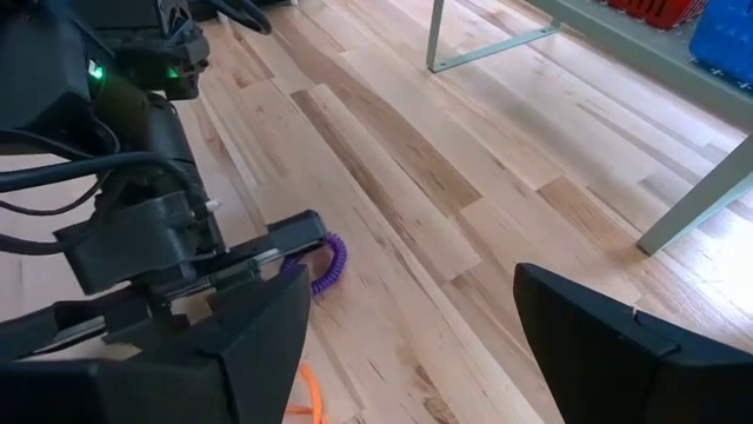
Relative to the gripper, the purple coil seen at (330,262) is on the left.
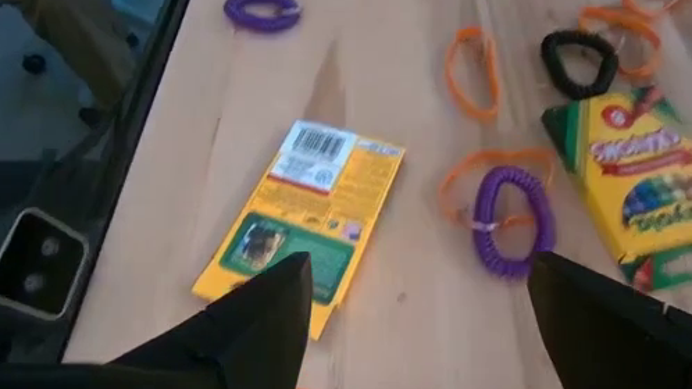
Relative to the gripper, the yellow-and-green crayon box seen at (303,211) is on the left.
